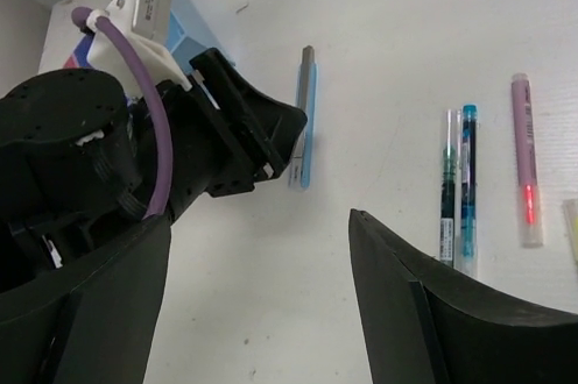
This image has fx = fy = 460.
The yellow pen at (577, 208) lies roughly 235 millimeters from the fingertips.
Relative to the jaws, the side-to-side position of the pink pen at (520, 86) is 178 millimeters to the right.
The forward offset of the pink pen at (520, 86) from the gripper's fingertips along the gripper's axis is 164 millimeters.
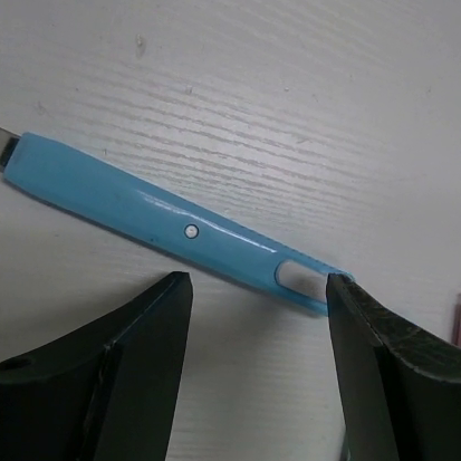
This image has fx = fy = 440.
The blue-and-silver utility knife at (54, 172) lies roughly 72 millimeters from the fingertips.
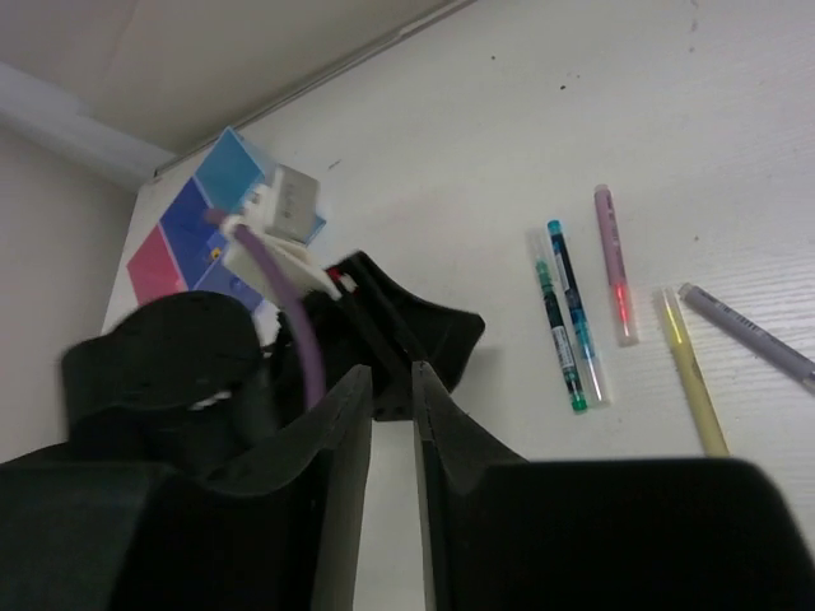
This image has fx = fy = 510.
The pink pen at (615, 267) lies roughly 243 millimeters from the fingertips.
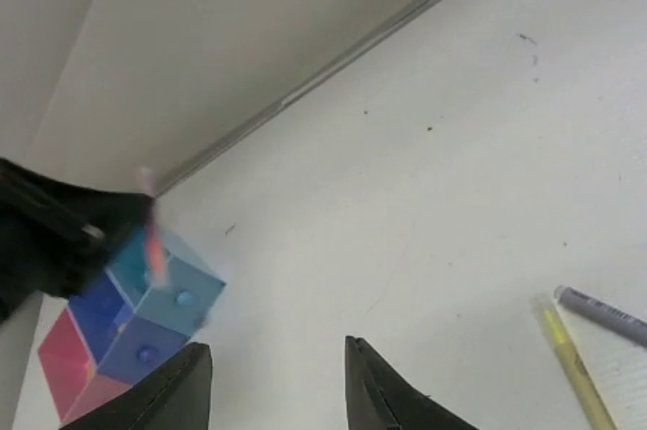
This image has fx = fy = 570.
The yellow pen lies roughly 259 millimeters from the fingertips.
